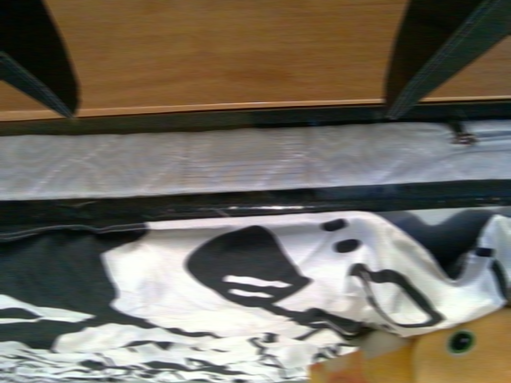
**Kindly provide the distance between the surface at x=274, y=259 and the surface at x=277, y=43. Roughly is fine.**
Roughly 7 inches

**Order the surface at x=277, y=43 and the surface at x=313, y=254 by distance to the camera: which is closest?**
The surface at x=313, y=254

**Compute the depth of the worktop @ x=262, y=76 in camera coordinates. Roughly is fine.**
Roughly 10 inches

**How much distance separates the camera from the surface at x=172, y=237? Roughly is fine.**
Roughly 9 inches

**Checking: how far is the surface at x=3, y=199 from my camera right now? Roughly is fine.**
Roughly 10 inches

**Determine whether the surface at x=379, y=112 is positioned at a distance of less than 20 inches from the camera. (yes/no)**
Yes

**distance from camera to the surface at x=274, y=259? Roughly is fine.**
Roughly 9 inches

